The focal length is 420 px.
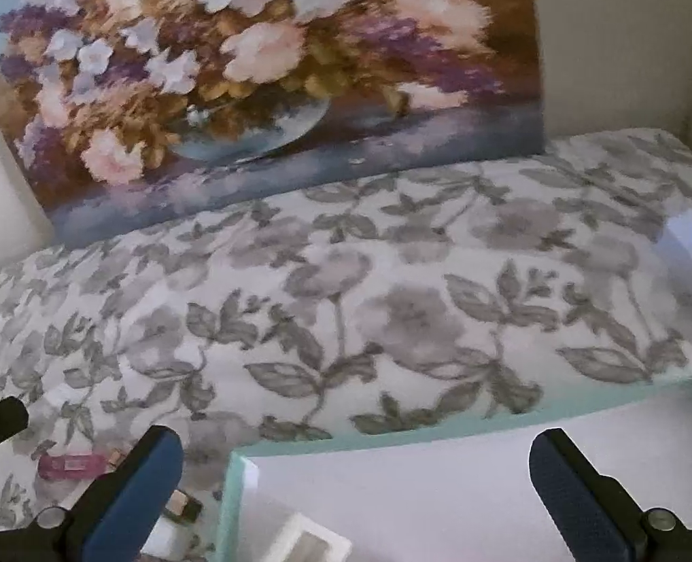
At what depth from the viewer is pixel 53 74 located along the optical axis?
0.325 m

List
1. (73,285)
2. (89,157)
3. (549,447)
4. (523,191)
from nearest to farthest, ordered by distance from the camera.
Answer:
1. (549,447)
2. (523,191)
3. (89,157)
4. (73,285)

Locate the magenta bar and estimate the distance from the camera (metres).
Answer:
(70, 465), 0.258 metres

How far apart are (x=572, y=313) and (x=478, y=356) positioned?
7.5cm

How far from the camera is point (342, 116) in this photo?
0.365 meters

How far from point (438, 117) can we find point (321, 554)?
0.354m

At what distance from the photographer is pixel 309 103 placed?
0.359 m

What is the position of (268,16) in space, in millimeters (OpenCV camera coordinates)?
(-67, -229, 305)

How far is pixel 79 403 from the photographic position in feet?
1.010

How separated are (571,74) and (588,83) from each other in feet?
0.081

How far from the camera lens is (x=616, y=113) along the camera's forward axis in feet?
1.281

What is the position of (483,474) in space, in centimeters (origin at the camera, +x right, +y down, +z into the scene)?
(7.6, 10.6, 20.4)

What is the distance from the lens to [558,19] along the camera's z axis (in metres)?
0.332

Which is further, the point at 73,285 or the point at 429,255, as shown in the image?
the point at 73,285

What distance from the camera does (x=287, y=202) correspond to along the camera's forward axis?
408 millimetres

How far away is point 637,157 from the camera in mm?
343

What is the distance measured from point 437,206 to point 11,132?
50.1cm

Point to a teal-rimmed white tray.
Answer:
(488, 436)

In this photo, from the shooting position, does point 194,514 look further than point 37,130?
No
